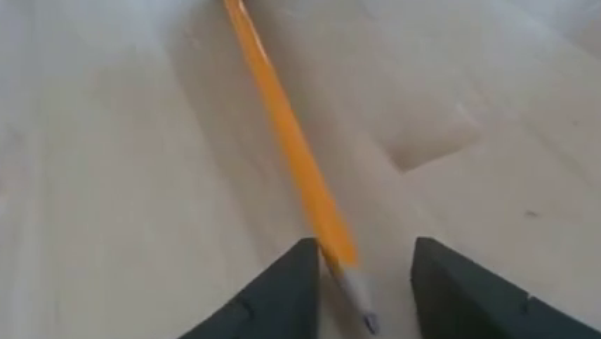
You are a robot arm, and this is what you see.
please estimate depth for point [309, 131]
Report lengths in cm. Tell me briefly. In this image, the depth of point [309, 131] is roughly 13.2 cm.
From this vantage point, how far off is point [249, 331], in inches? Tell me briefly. The z-distance from the camera to point [249, 331] is 2.4 in.
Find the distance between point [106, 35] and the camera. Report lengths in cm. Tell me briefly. The z-distance from the camera to point [106, 35] is 18.1 cm.
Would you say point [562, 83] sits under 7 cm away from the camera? no
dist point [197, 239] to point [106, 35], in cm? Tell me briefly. The actual distance between point [197, 239] and point [106, 35] is close to 11.0 cm.
